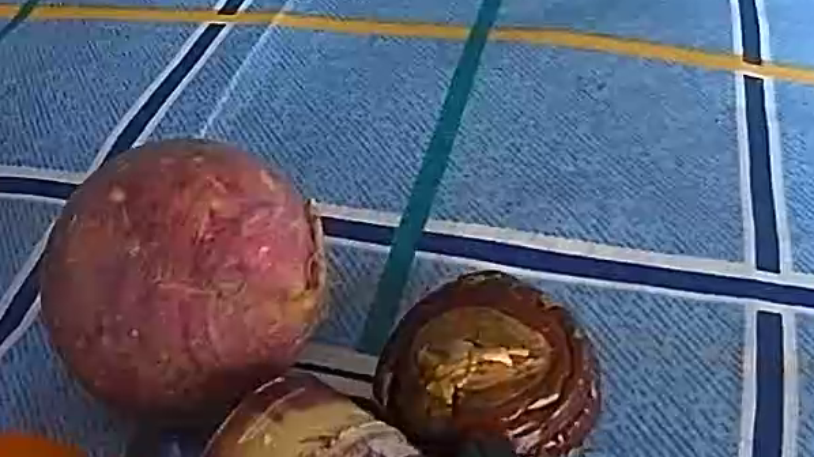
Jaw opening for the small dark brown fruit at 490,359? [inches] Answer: 1.4 inches.
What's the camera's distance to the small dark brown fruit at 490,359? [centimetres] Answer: 12.8 centimetres.
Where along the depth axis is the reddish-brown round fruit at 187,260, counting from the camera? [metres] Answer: 0.127 metres.
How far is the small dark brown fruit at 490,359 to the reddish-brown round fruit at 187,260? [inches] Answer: 1.9 inches.
